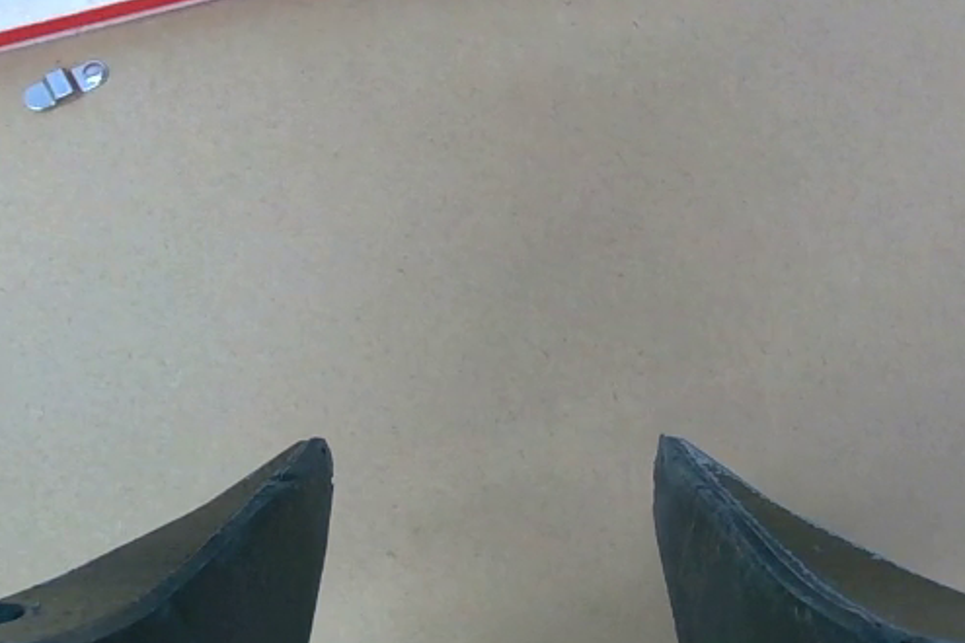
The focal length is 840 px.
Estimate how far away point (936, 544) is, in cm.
23.6
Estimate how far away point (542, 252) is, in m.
0.235
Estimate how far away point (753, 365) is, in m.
0.236
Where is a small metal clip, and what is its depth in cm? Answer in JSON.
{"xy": [73, 82], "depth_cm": 23.1}
